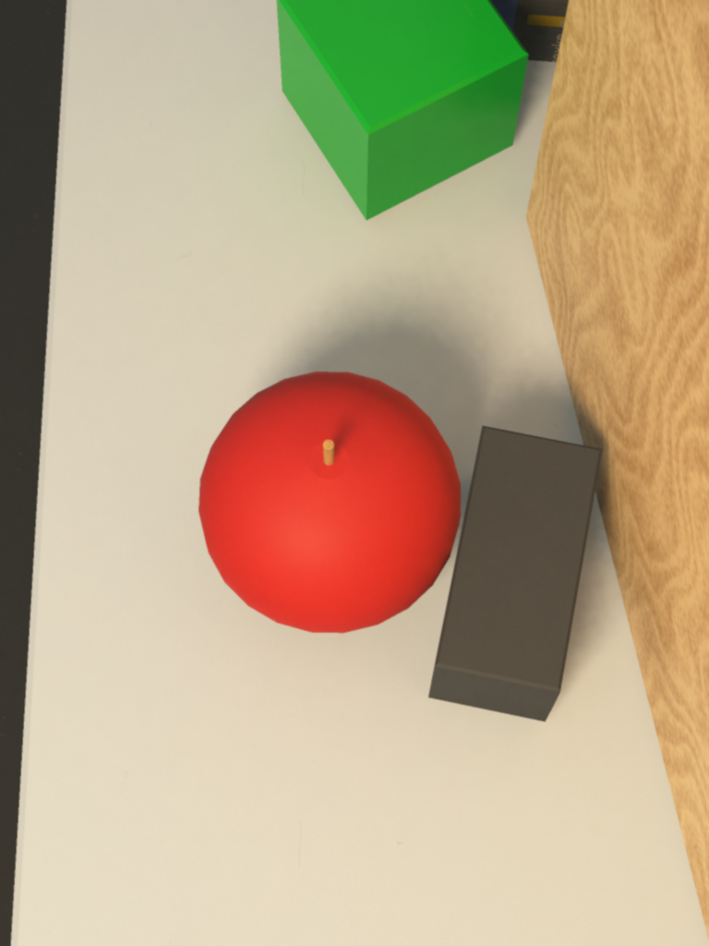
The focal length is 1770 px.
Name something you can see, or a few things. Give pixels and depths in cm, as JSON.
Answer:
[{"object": "box", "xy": [516, 575], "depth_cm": 43.0}]

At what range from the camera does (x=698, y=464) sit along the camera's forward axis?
14.35 inches

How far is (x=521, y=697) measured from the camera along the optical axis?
1.423 feet

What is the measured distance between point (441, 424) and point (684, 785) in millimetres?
117

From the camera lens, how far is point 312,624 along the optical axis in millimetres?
427

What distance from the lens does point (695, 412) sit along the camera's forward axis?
1.180 ft

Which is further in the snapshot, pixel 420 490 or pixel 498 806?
pixel 498 806

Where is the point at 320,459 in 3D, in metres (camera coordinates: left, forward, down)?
(0.008, 0.413, -0.003)

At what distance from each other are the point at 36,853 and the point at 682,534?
180 mm

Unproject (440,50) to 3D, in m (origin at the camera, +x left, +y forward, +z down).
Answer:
(-0.023, 0.464, -0.111)

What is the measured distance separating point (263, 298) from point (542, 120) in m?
0.098

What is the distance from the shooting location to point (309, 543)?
16.18 inches

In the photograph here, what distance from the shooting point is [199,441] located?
47.9cm

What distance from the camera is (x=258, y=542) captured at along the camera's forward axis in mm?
415

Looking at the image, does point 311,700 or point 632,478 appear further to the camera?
point 311,700

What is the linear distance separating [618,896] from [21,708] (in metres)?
0.984

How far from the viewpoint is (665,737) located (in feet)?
1.450

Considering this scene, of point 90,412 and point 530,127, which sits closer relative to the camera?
point 90,412
